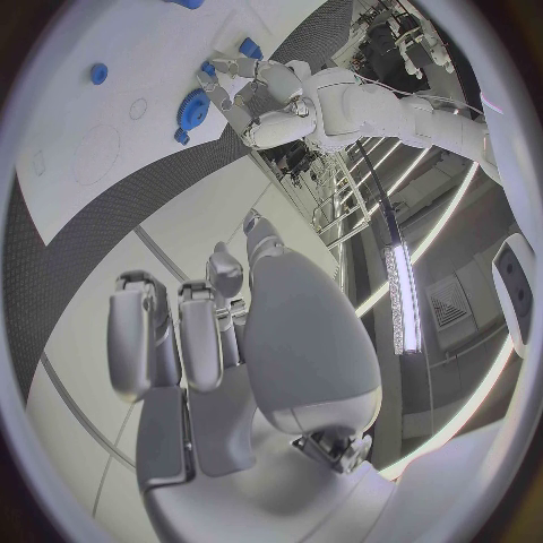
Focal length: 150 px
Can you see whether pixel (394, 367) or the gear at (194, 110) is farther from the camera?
pixel (394, 367)
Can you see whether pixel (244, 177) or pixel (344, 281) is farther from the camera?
pixel (344, 281)
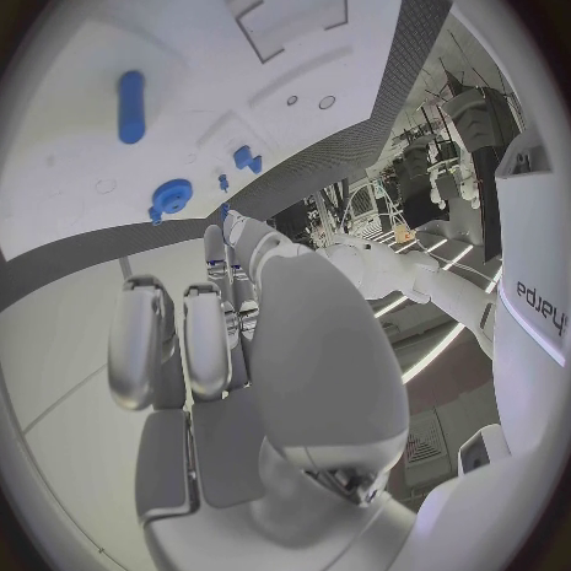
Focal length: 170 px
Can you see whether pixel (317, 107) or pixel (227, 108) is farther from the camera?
pixel (317, 107)
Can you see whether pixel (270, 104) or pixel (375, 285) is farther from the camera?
pixel (375, 285)
